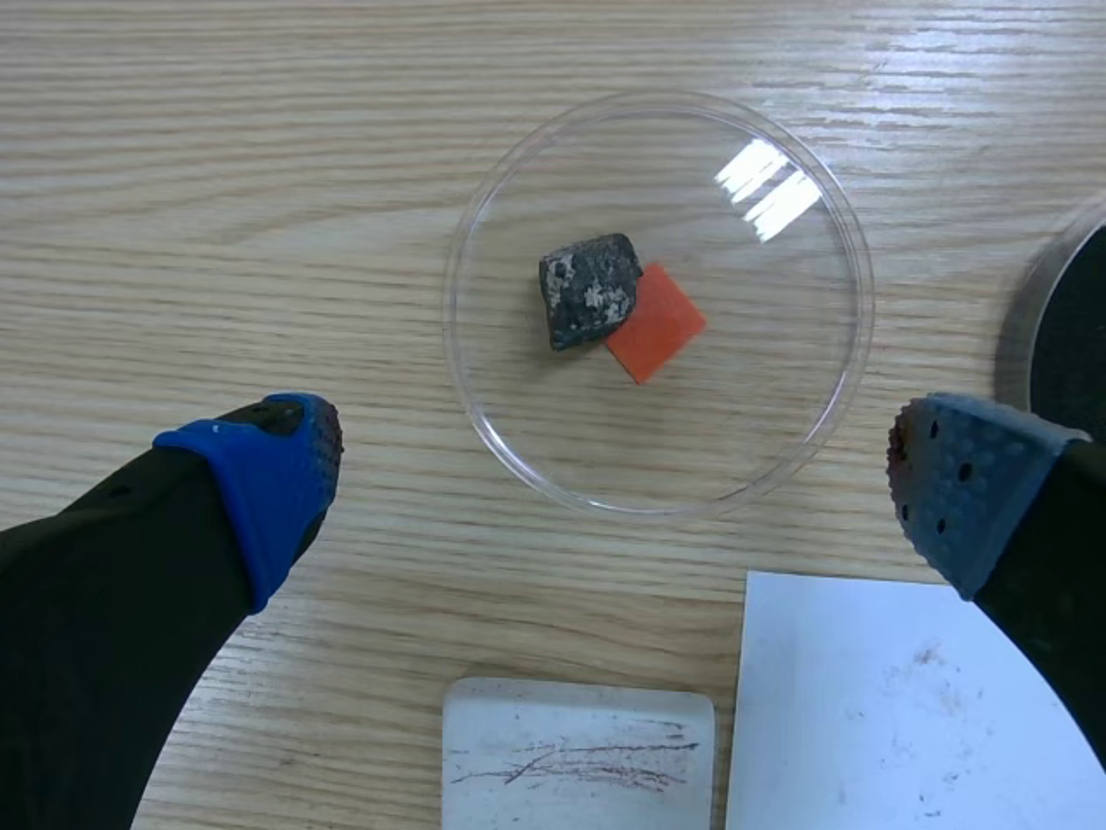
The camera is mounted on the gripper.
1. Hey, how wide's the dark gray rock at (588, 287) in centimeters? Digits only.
2.0
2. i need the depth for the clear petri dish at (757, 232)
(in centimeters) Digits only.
15.4
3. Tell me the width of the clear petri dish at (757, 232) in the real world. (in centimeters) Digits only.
9.8
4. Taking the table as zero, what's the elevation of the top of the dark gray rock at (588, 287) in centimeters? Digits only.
2.4
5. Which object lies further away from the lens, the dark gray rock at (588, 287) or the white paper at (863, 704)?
white paper
